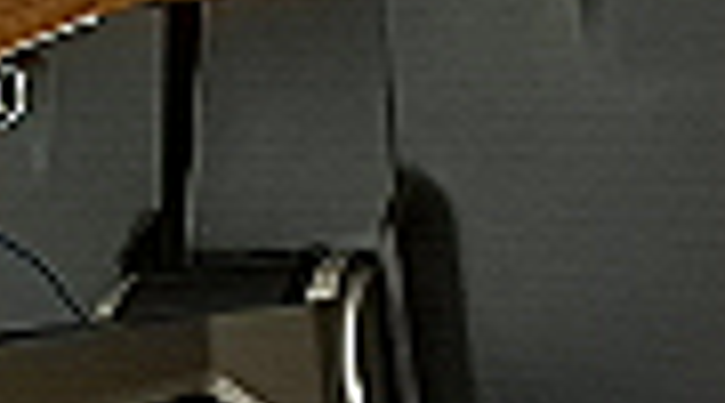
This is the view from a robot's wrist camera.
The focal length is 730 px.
Estimate the distance between the camera and the spot at pixel 511,213. Give it in cm. Tell me briefly.
It's 44.2 cm away.
Camera distance of the spot at pixel 253,44 (cm)? Tell me briefly.
I'd estimate 59.8 cm.
The spot at pixel 197,181 vs the spot at pixel 229,374, which is nearer the lens? Tell me briefly.
The spot at pixel 229,374 is closer.
Checking: how far is the spot at pixel 149,124 from my camera right now (cm)? Tell me briefly.
About 57.1 cm from the camera.
Quick one: the spot at pixel 608,181 nearer the lens than the spot at pixel 189,141? Answer yes or no.
Yes
